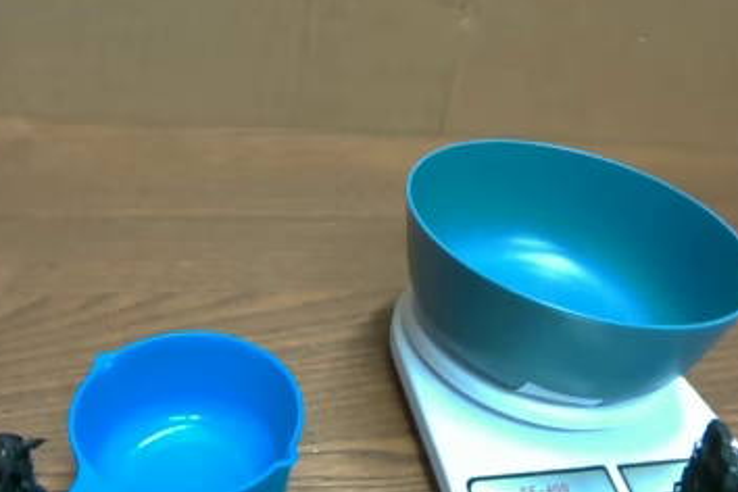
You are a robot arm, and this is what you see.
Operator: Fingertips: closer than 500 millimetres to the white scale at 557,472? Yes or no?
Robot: Yes
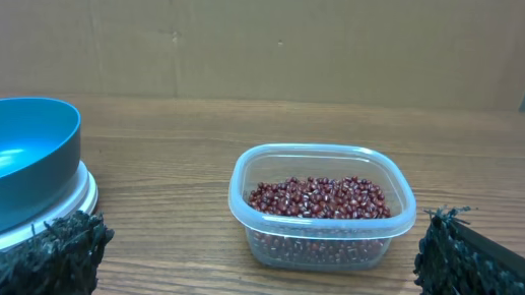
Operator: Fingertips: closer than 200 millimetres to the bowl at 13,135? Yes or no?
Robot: No
